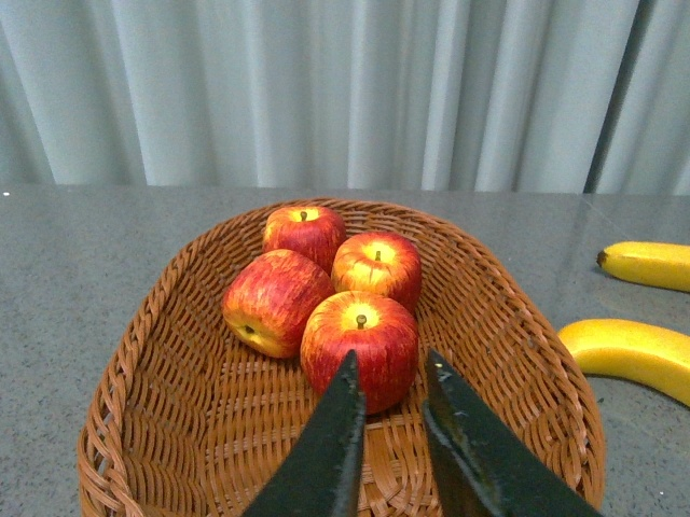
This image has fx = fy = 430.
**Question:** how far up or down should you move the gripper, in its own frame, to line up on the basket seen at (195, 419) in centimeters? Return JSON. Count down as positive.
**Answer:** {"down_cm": 13.2}

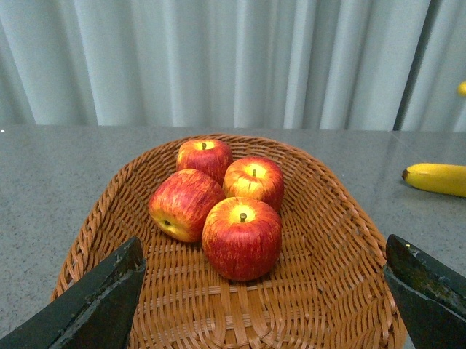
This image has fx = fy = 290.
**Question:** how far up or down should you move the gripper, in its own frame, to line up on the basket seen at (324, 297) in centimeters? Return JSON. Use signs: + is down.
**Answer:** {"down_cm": 13.8}

